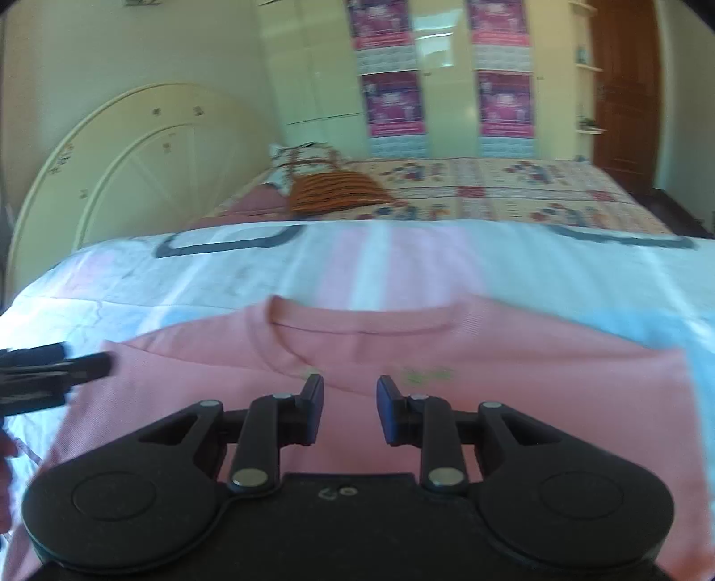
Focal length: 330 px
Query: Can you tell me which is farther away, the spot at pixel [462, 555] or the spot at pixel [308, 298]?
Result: spot at pixel [308, 298]
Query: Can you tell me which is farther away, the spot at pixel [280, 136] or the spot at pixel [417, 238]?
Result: spot at pixel [280, 136]
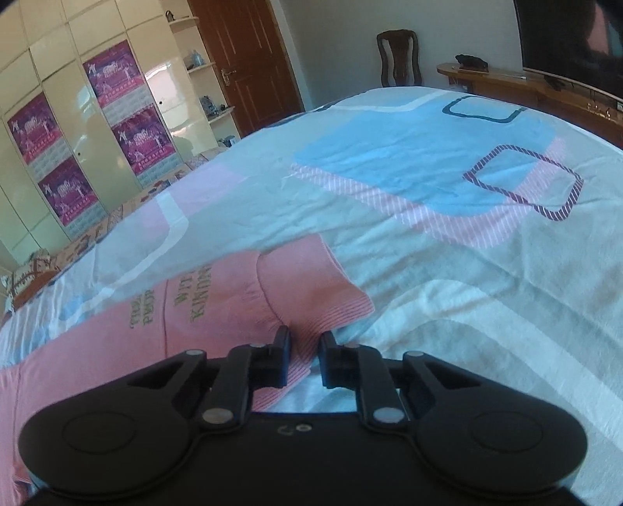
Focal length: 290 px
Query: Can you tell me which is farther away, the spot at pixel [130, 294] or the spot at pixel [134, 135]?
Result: spot at pixel [134, 135]
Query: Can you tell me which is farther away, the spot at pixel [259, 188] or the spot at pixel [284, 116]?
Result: spot at pixel [284, 116]
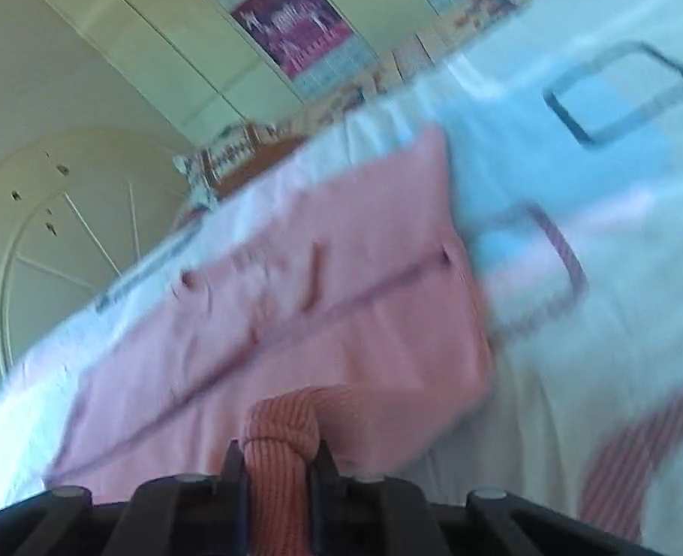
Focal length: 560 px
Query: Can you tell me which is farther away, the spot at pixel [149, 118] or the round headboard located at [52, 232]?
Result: spot at pixel [149, 118]
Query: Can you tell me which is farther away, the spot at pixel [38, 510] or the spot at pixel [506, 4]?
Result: spot at pixel [506, 4]
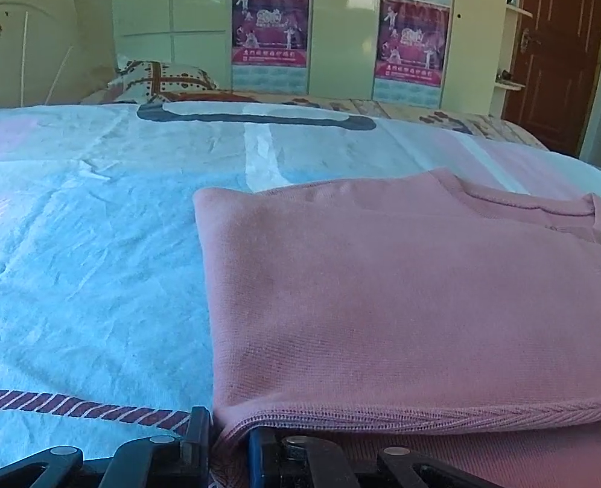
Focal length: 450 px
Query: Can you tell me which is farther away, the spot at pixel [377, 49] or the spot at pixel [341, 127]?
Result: spot at pixel [377, 49]
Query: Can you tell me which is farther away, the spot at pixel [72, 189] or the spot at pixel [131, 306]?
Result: spot at pixel [72, 189]
